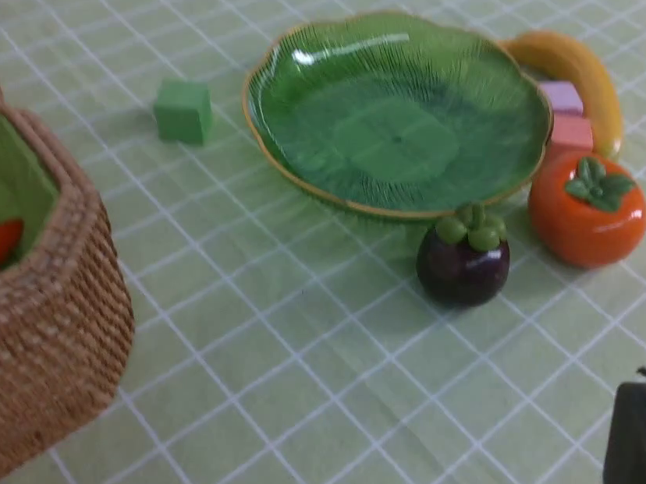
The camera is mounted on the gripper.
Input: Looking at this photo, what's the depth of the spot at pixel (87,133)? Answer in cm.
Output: Roughly 58.5 centimeters
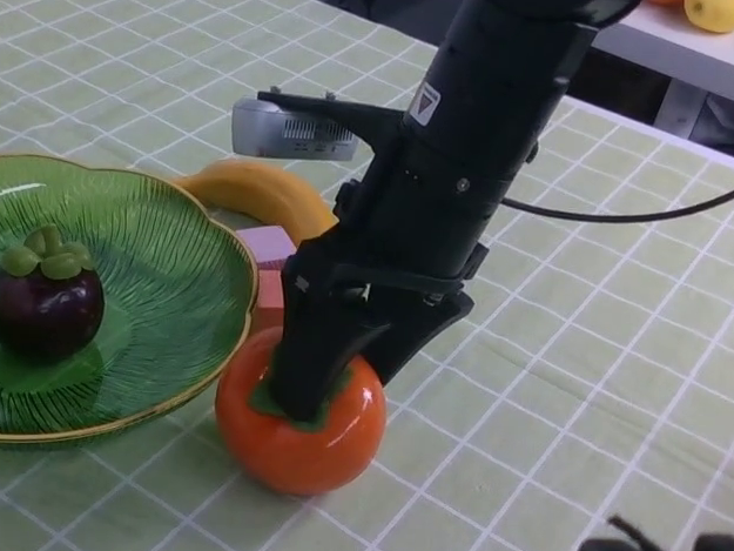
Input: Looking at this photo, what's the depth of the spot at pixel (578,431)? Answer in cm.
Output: Roughly 58.4 centimeters
